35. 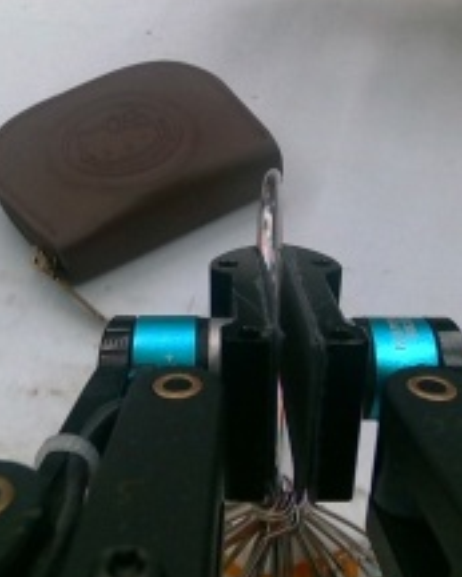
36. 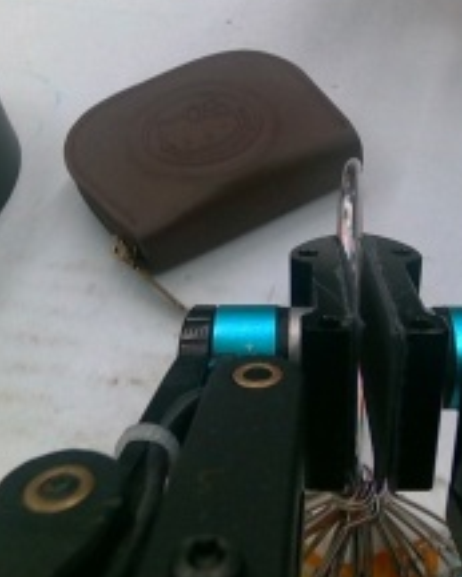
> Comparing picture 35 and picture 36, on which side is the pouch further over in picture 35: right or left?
left
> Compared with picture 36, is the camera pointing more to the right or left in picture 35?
right
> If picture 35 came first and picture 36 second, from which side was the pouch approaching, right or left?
left
